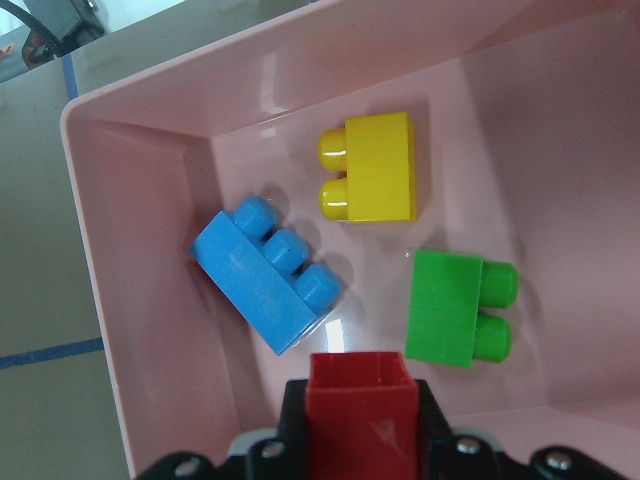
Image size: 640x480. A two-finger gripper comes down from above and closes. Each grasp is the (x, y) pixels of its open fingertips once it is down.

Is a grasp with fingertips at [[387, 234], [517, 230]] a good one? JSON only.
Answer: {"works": false, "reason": "slips"}

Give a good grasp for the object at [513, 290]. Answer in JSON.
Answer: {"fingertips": [[396, 294], [531, 313]]}

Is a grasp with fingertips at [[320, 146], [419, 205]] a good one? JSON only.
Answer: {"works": false, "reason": "blocked"}

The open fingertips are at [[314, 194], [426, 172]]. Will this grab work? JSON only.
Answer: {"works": true}

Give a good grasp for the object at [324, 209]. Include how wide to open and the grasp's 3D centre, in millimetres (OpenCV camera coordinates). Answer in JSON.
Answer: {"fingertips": [[310, 177], [430, 168]], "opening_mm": 78, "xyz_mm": [27, -41, 296]}

